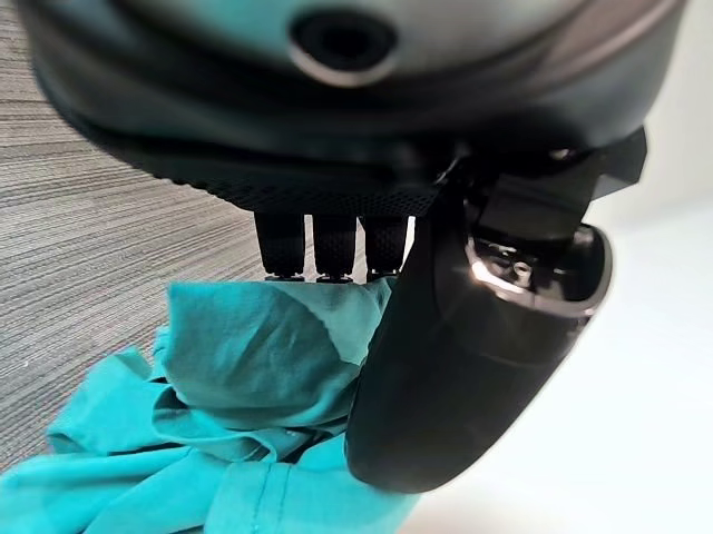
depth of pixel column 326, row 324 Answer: Depth: 11.0 centimetres.
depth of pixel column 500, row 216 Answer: Depth: 6.8 centimetres.
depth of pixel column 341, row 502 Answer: Depth: 10.1 centimetres.
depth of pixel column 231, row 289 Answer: Depth: 10.5 centimetres.
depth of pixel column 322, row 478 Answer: Depth: 10.4 centimetres.
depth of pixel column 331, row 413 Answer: Depth: 10.7 centimetres.
